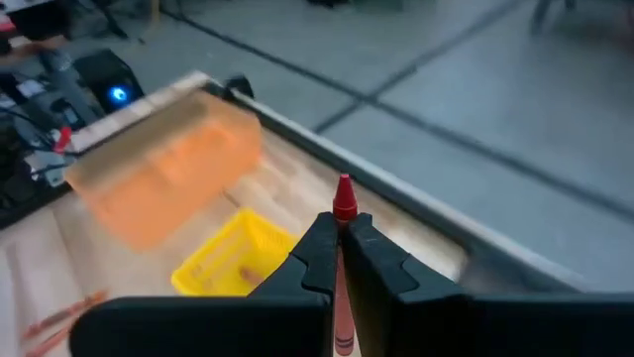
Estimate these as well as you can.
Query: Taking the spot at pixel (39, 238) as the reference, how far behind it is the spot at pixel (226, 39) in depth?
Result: The depth of the spot at pixel (226, 39) minus the depth of the spot at pixel (39, 238) comes out to 2.74 meters.
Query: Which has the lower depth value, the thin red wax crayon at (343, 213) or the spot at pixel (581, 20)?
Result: Looking at the thin red wax crayon at (343, 213) and the spot at pixel (581, 20), what sits nearer the lens is the thin red wax crayon at (343, 213).
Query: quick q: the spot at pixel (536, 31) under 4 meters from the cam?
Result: Yes.
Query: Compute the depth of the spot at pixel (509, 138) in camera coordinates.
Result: The estimated depth of the spot at pixel (509, 138) from the camera is 1.67 meters.
